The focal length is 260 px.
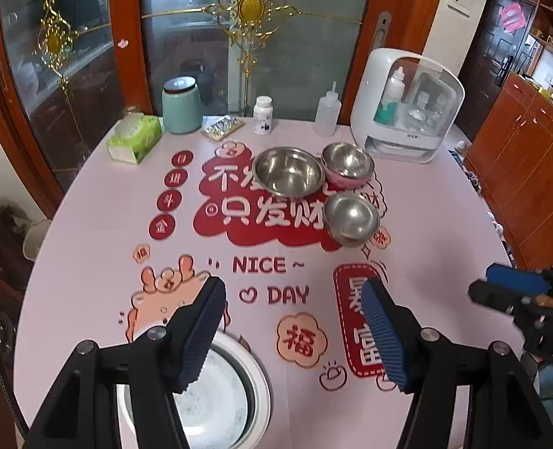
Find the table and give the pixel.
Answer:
(442, 225)

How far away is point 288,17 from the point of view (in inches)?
20.57

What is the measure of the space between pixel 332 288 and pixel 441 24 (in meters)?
0.754

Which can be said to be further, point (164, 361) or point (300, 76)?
point (300, 76)

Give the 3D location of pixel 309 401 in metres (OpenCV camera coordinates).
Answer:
(0.046, 0.265, 0.325)

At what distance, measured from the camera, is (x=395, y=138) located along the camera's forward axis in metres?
0.592

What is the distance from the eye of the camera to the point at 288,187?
57.6cm

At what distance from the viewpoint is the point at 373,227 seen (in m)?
0.462

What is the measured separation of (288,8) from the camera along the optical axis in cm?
50.1

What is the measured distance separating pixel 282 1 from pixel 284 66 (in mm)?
200

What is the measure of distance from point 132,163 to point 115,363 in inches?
24.94

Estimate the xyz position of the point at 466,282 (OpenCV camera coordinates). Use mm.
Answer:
(416, 134, 460)

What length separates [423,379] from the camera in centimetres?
5.9

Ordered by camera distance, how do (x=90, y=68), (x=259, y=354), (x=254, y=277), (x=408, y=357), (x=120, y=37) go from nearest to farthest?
(x=408, y=357), (x=259, y=354), (x=254, y=277), (x=120, y=37), (x=90, y=68)

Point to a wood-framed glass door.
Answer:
(250, 33)

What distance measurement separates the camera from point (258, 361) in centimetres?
36.0

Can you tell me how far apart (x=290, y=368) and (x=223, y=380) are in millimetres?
103

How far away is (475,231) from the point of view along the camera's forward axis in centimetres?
55.1

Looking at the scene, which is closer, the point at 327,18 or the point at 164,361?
the point at 164,361
